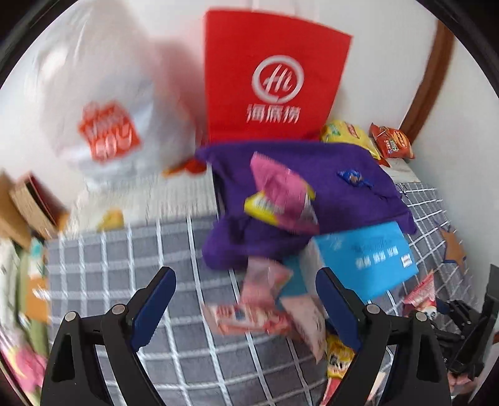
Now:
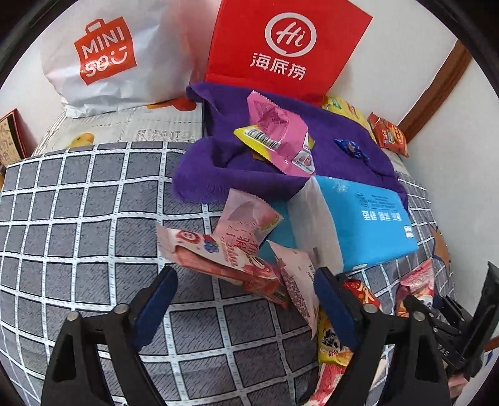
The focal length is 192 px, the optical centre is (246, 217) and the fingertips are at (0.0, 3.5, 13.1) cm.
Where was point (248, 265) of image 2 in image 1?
[266, 321]
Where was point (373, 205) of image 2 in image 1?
[368, 250]
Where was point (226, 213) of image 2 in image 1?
[249, 279]
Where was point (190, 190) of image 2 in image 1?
[218, 263]
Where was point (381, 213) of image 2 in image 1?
[376, 254]
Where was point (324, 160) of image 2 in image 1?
[329, 198]
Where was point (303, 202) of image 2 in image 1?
[308, 259]
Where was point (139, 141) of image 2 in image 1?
[165, 216]
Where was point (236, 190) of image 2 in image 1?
[253, 257]
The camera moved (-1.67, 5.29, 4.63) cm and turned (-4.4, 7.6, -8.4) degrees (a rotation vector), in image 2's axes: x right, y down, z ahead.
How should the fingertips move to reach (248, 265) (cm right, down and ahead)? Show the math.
Match in image 1: (266, 321)
Lens distortion: too large to triangulate
Depth ≈ 11.6 cm
Right of the camera = (x − centre x) × depth / focal length = (248 − 246) × 11.6 / 192 = 0.1 cm
Down from the camera = (y − centre y) × depth / focal length = (265 − 217) × 11.6 / 192 = 2.9 cm
From the fingertips = (right, down, depth) − fingertips = (0.1, 2.9, 11.6) − (0.0, 3.5, 13.1) = (0.1, -0.6, -1.5) cm
Between the fingers? yes
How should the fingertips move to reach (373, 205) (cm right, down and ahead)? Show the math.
Match in image 1: (368, 250)
Lens distortion: large, but it mostly cancels out here
With the camera's turn undone = (368, 250) rotated by (4.4, -7.6, 8.4) degrees = (329, 248)
Shift in x = 329 − 373 = -44 px
Pixels from centre = 329 − 246 = 83 px
Depth = (focal length × move right − pixels from centre × move ahead) / shift = (192 × (-1.67) − 83 × 4.63) / (-44) = (-320.64 − 384.29) / (-44) = -704.93 / (-44) = 16.0 cm
Right of the camera ≈ 12.7 cm
Down from the camera ≈ -1.2 cm
From the fingertips = (right, down, depth) − fingertips = (12.7, -1.2, 16.0) − (0.0, 3.5, 13.1) = (12.7, -4.7, 2.9) cm
Between the fingers? no
